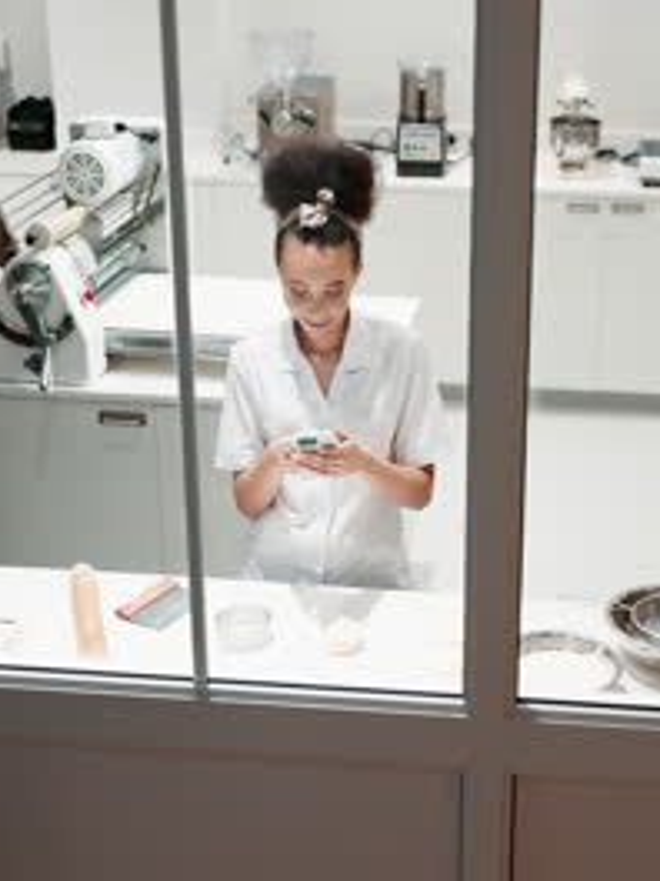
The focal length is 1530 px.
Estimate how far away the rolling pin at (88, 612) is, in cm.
242.6
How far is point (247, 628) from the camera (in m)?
2.463
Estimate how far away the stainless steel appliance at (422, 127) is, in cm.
535.5
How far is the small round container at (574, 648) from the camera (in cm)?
237.7
